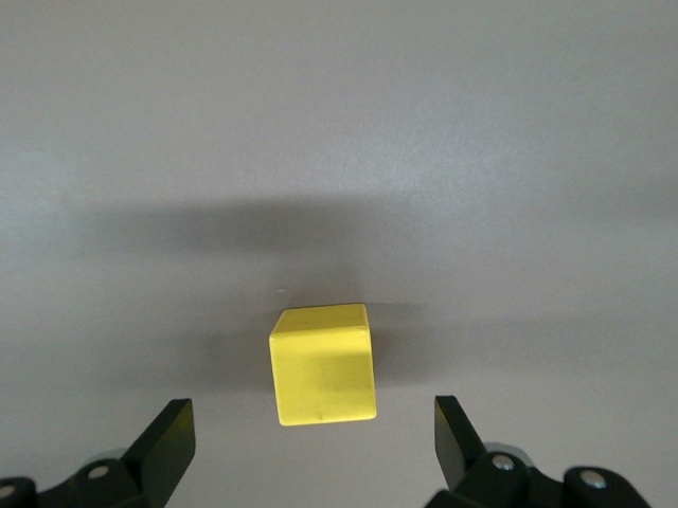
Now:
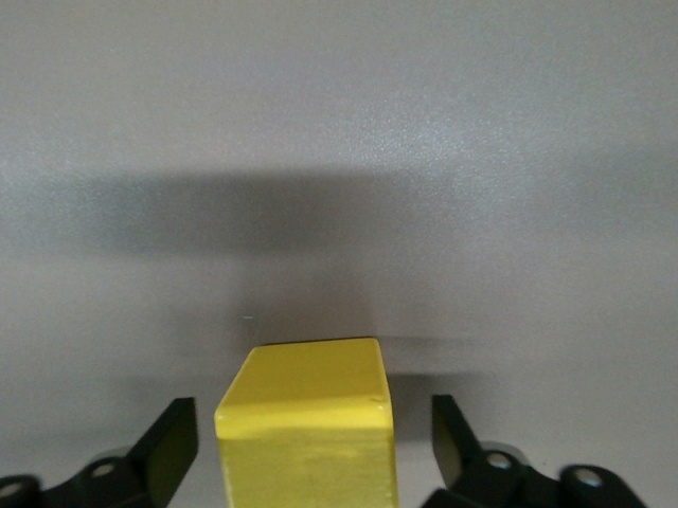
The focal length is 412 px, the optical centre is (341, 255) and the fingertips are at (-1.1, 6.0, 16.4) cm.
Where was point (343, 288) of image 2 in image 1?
[343, 272]
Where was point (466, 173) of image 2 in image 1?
[420, 198]
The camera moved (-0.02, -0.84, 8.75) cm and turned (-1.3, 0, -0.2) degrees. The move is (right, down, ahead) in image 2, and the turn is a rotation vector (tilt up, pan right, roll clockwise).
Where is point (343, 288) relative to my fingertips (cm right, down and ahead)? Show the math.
Match in image 1: (343, 272)
Lens distortion: small
With the camera's turn undone = (343, 272) rotated by (1.3, 0, 0.2) degrees = (343, 263)
Shift in y = 263 - 288 = -25 px
Pixels from centre = 263 - 255 = 8 px
Depth = (focal length * move down - pixels from centre * move ahead) / shift = (412 * (-0.84) - 8 * 8.75) / (-25) = (-346.08 - 70) / (-25) = -416.08 / (-25) = 16.6 cm
Right of the camera = (x - centre x) * depth / focal length = (343 - 341) * 16.6 / 412 = 0.1 cm
Down from the camera = (y - centre y) * depth / focal length = (288 - 255) * 16.6 / 412 = 1.3 cm
From the fingertips = (right, down, depth) - fingertips = (0.1, 1.3, 16.6) - (-1.1, 6.0, 16.4) = (1.2, -4.7, 0.2) cm
Between the fingers? no
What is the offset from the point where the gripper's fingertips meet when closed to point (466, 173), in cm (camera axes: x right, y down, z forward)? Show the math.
Match in image 1: (420, 198)
Lens distortion: small
With the camera's turn undone = (420, 198) rotated by (1.3, 0, 0.2) degrees = (420, 189)
Shift in x = 420 - 466 = -46 px
Pixels from centre = 420 - 341 = 79 px
Depth = (focal length * move right - pixels from centre * move ahead) / shift = (412 * (-0.02) - 79 * 8.75) / (-46) = (-8.24 - 691.25) / (-46) = -699.49 / (-46) = 15.2 cm
Right of the camera = (x - centre x) * depth / focal length = (466 - 341) * 15.2 / 412 = 4.6 cm
Down from the camera = (y - centre y) * depth / focal length = (173 - 255) * 15.2 / 412 = -3.0 cm
From the fingertips = (right, down, depth) - fingertips = (4.6, -3.0, 15.2) - (-1.1, 6.0, 16.4) = (5.7, -9.0, -1.2) cm
Between the fingers? no
